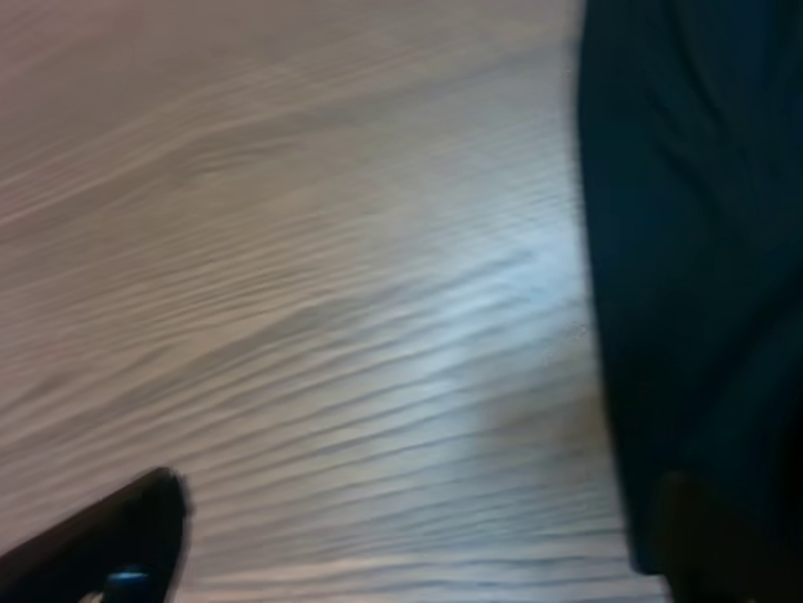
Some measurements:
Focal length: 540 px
gripper move to the black fabric @ (x=770, y=106) (L/R, U/D, F/B): 136 mm to the right, then 52 mm up, then 151 mm forward
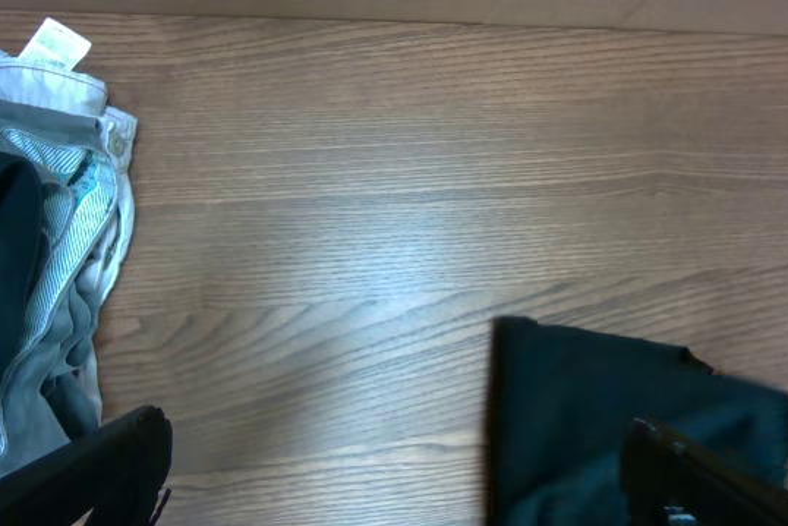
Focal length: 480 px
gripper move to the small white tag (L/R, U/D, F/B): 275 mm to the left, then 61 mm up, then 343 mm forward
